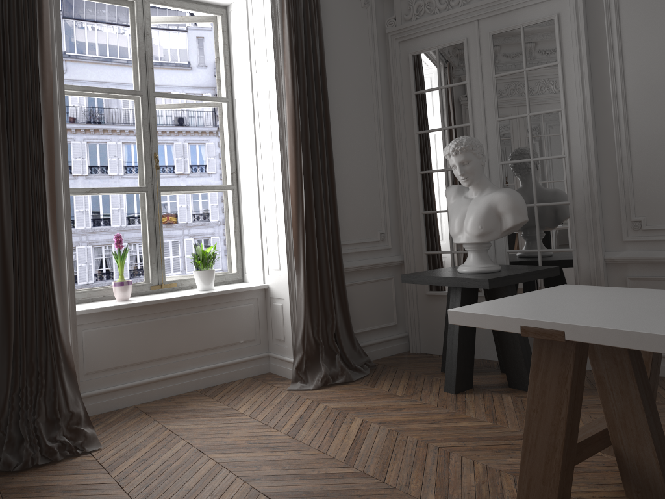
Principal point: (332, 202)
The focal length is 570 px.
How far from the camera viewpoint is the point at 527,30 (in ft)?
13.9

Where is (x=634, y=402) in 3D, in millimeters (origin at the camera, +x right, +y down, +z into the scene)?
(1163, 769, 2212)

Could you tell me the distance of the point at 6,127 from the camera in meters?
3.20

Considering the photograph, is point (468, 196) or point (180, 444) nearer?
point (180, 444)

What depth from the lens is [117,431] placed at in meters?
3.39

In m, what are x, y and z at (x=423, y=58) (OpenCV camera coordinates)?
(0.75, -1.20, 4.75)

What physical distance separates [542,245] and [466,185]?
0.86 meters

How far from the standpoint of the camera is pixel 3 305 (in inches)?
120

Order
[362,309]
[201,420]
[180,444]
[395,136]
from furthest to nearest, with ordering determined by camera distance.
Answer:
[395,136], [362,309], [201,420], [180,444]

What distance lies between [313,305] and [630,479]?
2.40 m

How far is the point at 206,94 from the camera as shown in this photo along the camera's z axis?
7620mm

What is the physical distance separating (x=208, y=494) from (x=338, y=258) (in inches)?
84.6

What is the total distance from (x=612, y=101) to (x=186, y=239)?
5.29 meters

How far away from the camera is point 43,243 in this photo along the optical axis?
3.20 m

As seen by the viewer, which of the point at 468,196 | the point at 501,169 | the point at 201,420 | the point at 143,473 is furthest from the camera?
the point at 501,169

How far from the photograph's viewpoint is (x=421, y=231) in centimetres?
476

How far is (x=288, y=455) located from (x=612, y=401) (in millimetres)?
1536

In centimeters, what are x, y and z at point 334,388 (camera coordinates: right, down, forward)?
(2, 128, 397)

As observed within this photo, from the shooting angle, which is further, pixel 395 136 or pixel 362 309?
pixel 395 136

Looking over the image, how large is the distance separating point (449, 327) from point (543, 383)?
1.62 m

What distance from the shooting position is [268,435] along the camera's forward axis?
3.17 meters

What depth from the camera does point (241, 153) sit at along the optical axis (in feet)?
15.6
